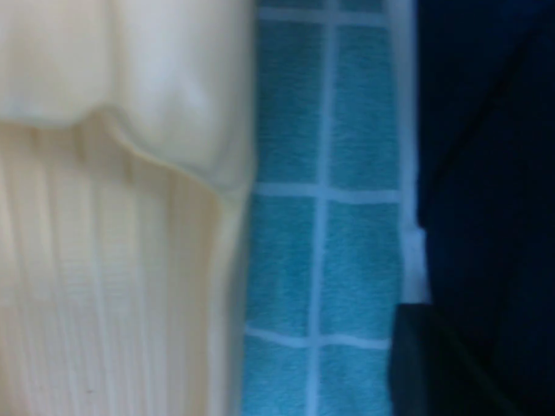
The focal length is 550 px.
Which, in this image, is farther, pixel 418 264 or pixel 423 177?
pixel 418 264

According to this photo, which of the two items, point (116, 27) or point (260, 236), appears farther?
point (260, 236)

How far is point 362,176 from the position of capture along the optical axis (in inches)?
5.18

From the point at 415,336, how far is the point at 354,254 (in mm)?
38

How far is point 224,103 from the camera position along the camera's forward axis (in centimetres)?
8.0

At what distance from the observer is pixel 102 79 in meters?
0.07

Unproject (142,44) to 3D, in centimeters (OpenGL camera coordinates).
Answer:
(-1.7, 2.1, -7.0)

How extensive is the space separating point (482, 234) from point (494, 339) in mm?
18

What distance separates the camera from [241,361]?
5.54 inches

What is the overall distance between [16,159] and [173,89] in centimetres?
6.2

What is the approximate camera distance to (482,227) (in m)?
0.10

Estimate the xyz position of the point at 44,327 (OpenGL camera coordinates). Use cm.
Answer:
(-5.6, -2.9, -12.9)

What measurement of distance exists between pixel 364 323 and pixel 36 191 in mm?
86

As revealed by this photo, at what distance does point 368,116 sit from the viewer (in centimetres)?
12.8

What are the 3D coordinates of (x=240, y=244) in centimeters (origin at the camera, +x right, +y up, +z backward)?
(-0.8, -0.8, -11.8)

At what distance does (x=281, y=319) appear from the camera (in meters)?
0.14

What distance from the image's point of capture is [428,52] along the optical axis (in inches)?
4.13

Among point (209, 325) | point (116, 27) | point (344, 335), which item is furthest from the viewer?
point (344, 335)

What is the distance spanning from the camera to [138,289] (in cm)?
12.7

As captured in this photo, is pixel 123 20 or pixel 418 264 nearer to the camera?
pixel 123 20

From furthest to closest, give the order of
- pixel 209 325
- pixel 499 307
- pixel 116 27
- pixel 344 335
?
pixel 344 335 > pixel 209 325 > pixel 499 307 > pixel 116 27

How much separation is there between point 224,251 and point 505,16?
2.52 inches

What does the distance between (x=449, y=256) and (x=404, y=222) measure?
0.104ft
